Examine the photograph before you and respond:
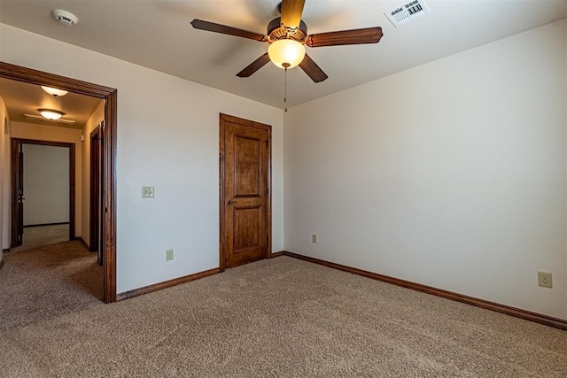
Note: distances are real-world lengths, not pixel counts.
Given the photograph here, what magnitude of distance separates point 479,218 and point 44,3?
3742mm

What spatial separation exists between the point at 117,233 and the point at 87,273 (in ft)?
4.55

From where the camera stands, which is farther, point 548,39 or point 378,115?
point 378,115

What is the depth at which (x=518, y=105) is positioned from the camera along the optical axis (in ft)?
7.18

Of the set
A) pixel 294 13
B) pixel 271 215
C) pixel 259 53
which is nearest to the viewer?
pixel 294 13

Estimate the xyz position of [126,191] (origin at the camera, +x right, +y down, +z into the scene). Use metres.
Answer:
(-1.54, 0.03, 2.61)

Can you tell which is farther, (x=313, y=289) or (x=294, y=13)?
(x=313, y=289)

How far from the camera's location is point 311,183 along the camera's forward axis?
12.6ft

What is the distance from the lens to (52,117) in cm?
421

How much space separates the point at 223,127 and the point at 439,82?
8.12ft

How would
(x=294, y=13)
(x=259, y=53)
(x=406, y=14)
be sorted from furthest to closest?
(x=259, y=53), (x=406, y=14), (x=294, y=13)

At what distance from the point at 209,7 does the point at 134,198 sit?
1.86 metres

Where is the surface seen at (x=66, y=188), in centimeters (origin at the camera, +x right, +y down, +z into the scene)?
(-638, -3, 780)

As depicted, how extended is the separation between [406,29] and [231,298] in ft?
9.12

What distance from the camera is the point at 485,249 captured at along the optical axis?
2.36 metres

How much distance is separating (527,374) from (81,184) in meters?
6.83

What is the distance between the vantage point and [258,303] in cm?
245

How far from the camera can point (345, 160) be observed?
11.2 ft

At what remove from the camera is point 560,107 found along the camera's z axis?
202 centimetres

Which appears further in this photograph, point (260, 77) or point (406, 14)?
point (260, 77)

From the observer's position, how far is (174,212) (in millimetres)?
2979

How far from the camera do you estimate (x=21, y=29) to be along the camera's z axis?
2.08m

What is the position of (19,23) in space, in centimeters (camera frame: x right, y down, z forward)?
(-199, -125, 200)
